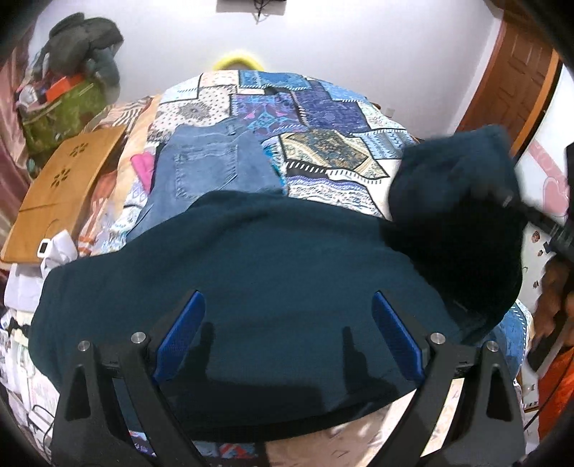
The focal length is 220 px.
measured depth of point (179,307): 9 cm.
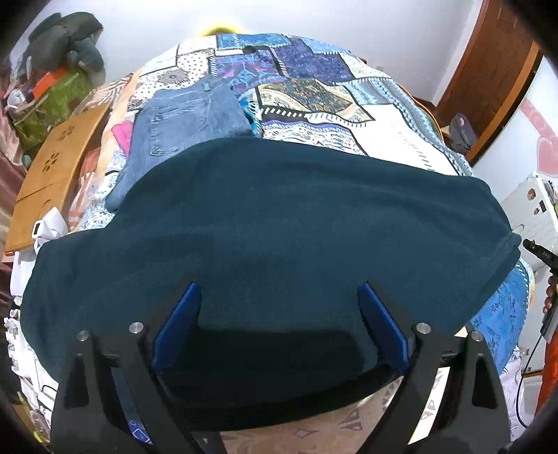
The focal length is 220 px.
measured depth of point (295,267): 14 cm.
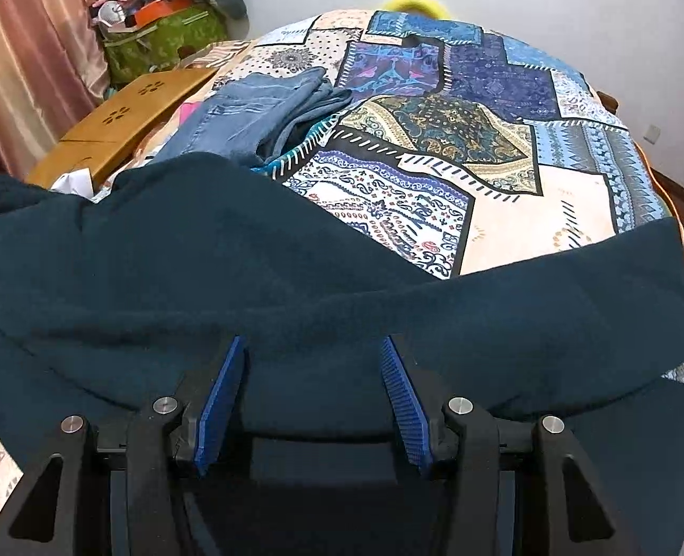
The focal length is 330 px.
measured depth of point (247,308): 15 cm.
